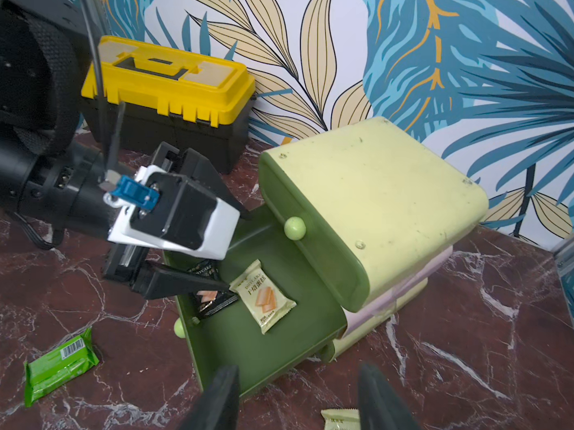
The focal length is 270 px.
If the arm must approach the bright green packet located at [72, 359] from the side without crossing over the pale yellow packet located at [269, 305] in the image, should it come from the left or right?
left
If the column index for the bright green packet located at [72, 359] were accidentally copied from the pale yellow packet located at [269, 305], would it be too small or too large, with columns numbered left to right?
too large
